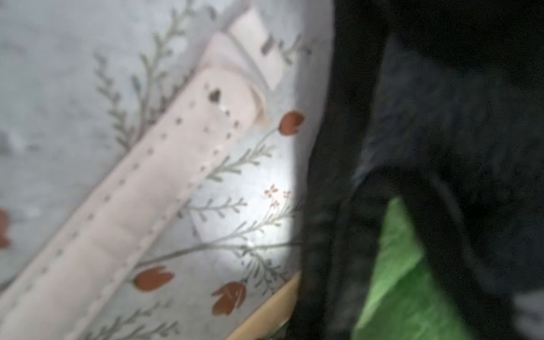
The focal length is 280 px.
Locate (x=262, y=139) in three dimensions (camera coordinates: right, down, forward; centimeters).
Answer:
(-0.2, -0.6, 6.3)

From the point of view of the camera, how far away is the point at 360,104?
6.6cm

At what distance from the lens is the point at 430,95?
0.062m

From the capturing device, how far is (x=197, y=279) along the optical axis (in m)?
0.068

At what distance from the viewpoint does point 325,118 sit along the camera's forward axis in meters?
0.069

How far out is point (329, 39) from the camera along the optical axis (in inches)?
2.47

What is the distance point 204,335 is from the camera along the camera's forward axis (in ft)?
0.243

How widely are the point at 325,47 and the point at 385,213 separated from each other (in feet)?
0.124

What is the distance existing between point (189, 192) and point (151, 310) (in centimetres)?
2.8

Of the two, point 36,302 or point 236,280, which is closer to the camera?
point 36,302

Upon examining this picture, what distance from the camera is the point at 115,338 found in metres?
0.062

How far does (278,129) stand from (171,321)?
5.1 cm

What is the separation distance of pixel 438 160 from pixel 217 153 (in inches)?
2.00

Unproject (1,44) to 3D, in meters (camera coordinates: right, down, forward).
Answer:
(-0.036, -0.016, 0.040)

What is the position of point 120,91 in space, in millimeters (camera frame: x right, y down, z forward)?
(-25, -12, 48)

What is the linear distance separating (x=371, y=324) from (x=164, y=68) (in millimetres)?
71

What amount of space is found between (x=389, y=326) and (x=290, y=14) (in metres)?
0.070

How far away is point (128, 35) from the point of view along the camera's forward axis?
0.151ft

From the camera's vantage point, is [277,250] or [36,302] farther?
[277,250]

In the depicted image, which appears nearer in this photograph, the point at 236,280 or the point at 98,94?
the point at 98,94

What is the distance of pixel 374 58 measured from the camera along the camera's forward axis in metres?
0.064
